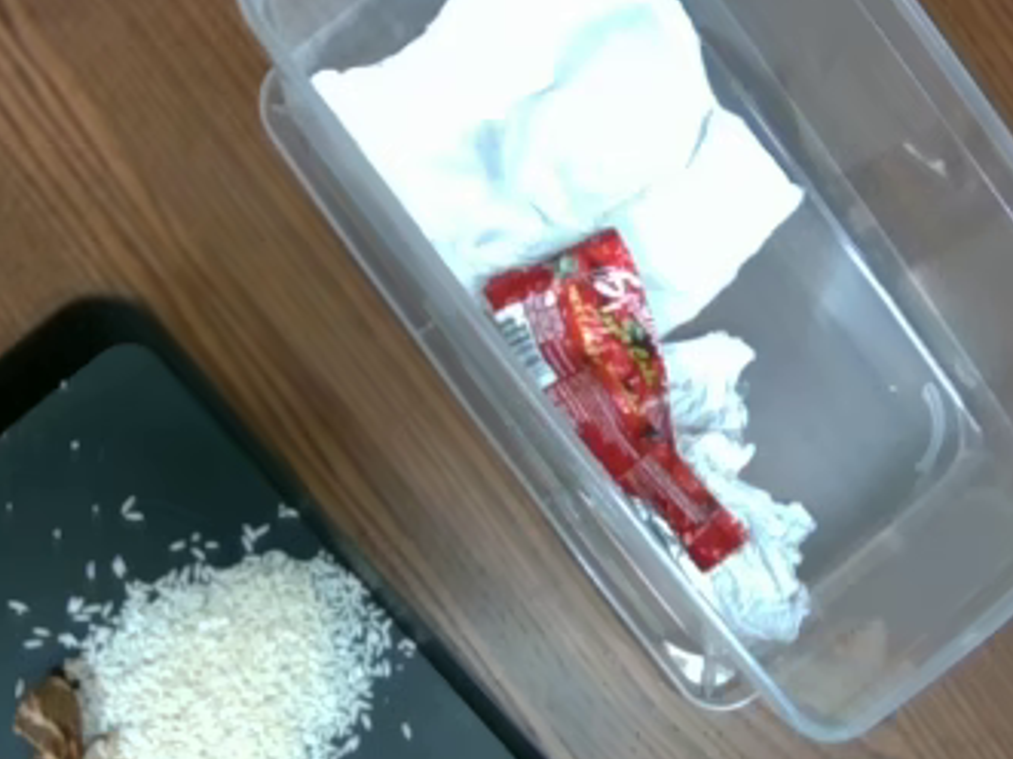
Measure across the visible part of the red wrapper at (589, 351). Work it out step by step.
Real span ≈ 10.8 cm
Opposite edges: (551, 259), (661, 521)
Apparent span = √((661 - 551)² + (521 - 259)²) = 284 px
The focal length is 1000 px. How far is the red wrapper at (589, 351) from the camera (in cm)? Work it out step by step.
Depth = focal length × real span / apparent span = 1000 × 10.8 / 284 = 38.0 cm
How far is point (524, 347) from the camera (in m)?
0.38
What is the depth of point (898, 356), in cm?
43.7
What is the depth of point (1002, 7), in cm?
45.5
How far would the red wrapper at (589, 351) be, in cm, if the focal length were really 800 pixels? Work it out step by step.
Depth = focal length × real span / apparent span = 800 × 10.8 / 284 = 30.4 cm
